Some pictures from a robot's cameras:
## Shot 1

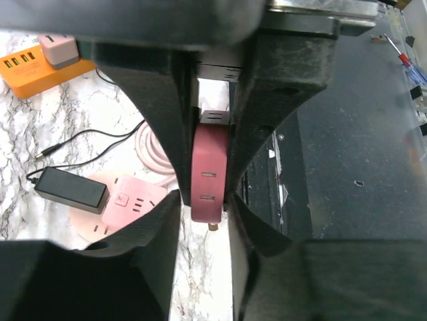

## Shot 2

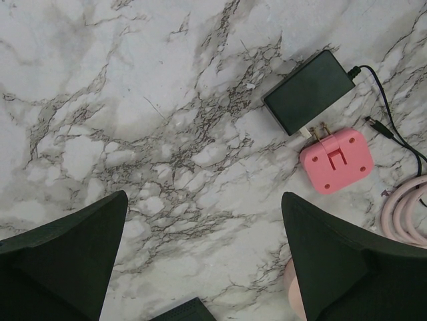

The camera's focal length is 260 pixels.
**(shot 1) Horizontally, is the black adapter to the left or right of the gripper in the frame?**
left

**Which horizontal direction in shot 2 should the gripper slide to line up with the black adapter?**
right

